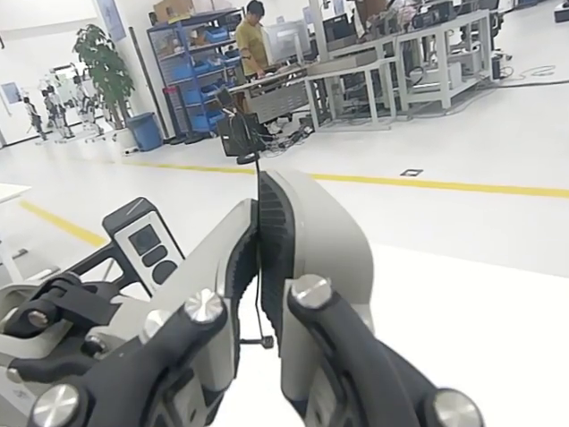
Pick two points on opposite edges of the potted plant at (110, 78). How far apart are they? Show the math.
Actual size ≈ 127.5 cm
Edge pixels: (83, 28), (129, 113)
Size in pixels = √((129 - 83)² + (113 - 28)²) = 97 px
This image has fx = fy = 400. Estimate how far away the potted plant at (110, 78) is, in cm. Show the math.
Depth = focal length × actual size / size in pixels = 400 × 127.5 / 97 = 525.8 cm
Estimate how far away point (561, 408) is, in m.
0.365
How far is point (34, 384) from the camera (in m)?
0.163
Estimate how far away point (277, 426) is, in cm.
42.1
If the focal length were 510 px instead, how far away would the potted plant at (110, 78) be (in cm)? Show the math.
Depth = focal length × actual size / size in pixels = 510 × 127.5 / 97 = 670.4 cm
